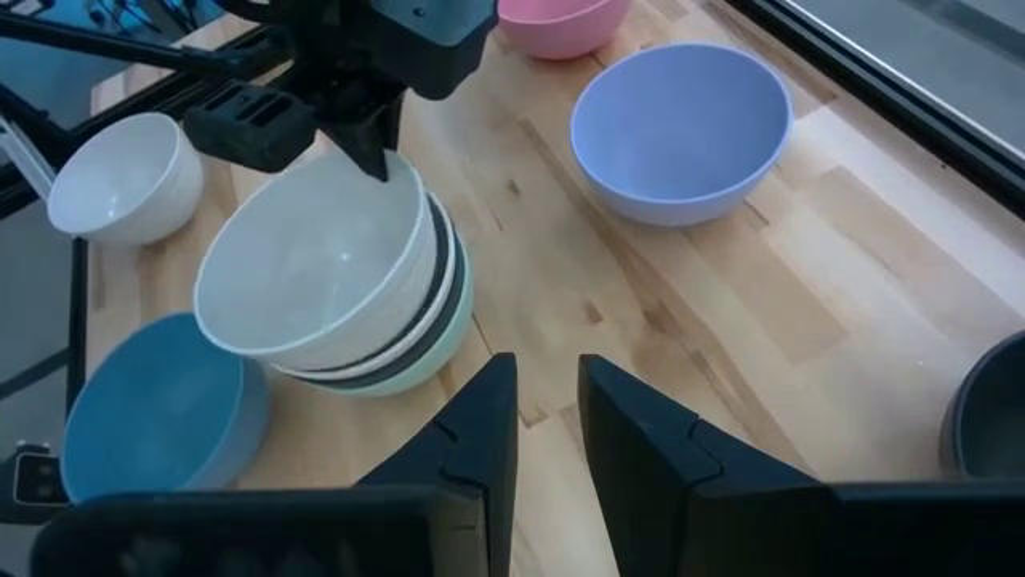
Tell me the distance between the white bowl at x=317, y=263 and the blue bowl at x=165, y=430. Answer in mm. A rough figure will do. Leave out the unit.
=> 204
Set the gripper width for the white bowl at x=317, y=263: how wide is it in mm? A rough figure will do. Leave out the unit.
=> 147
